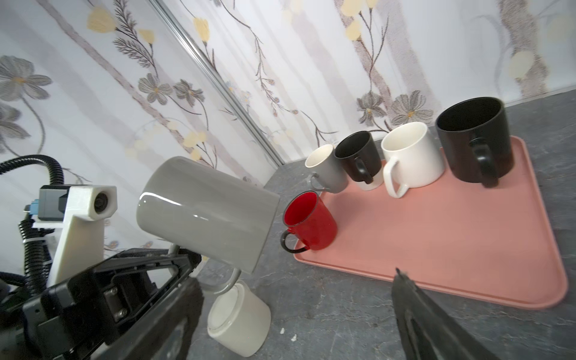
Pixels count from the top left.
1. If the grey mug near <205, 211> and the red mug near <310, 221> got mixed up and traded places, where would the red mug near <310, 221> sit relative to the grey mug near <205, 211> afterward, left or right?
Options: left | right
left
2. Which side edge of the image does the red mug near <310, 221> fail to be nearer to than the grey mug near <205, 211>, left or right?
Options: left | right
left
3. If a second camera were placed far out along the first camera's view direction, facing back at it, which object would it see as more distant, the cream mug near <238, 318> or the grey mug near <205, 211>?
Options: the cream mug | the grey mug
the grey mug
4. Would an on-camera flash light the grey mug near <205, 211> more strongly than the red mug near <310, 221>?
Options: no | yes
yes
